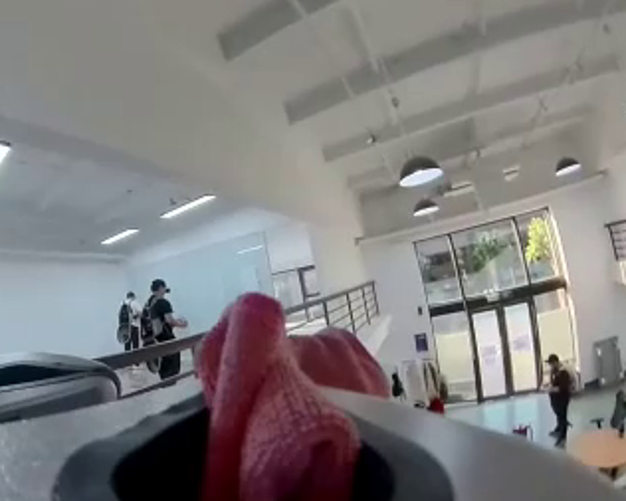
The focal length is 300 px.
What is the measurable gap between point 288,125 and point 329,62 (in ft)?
3.48

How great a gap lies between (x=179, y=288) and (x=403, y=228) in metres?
5.29

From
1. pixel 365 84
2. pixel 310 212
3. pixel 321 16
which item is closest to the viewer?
pixel 321 16

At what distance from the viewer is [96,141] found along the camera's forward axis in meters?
1.27

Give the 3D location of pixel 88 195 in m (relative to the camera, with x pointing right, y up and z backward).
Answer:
(-4.152, 1.022, -4.548)

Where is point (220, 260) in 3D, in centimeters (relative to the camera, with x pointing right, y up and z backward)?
(-178.5, -20.3, -564.0)

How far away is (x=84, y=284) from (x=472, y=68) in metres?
8.13

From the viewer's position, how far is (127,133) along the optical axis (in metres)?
1.48

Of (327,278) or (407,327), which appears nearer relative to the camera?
(327,278)

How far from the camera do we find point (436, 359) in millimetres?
6972

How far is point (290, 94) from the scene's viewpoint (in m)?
3.69

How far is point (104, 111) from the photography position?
1331 mm

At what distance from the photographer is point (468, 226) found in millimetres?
6976

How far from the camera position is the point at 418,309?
720.3 cm

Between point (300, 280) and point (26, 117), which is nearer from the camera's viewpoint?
point (26, 117)

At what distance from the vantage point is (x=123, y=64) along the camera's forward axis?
150.4 centimetres

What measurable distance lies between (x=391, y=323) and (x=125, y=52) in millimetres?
7360
